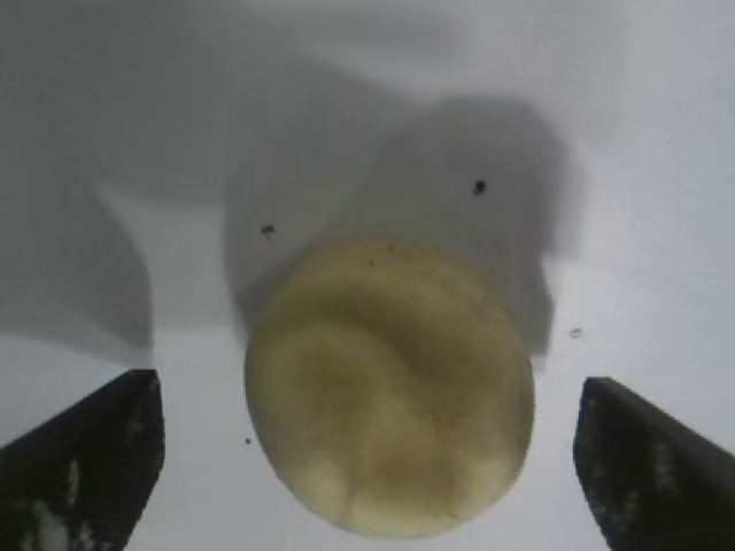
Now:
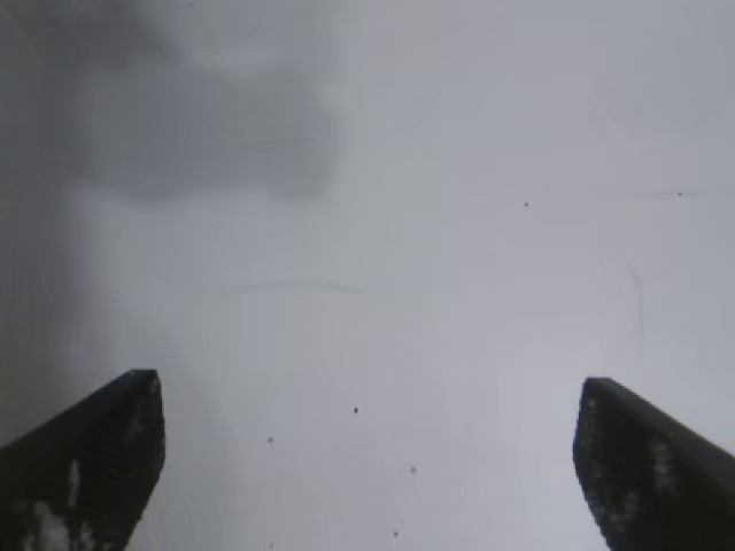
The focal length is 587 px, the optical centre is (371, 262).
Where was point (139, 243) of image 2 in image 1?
out of view
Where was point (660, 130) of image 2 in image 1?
out of view
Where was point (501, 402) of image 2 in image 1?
out of view
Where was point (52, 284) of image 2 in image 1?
out of view
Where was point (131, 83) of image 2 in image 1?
out of view
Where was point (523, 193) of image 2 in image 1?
out of view
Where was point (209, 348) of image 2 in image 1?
out of view
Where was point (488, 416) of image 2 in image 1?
out of view
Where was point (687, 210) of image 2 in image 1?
out of view
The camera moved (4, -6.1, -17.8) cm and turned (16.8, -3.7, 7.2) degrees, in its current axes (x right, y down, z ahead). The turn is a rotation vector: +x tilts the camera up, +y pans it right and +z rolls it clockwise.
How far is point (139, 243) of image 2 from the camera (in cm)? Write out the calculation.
Same point in image 1: out of view, so can't triangulate
Depth ≈ 28.7 cm
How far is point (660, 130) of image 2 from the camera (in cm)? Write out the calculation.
Same point in image 1: out of view, so can't triangulate
Depth ≈ 28.3 cm
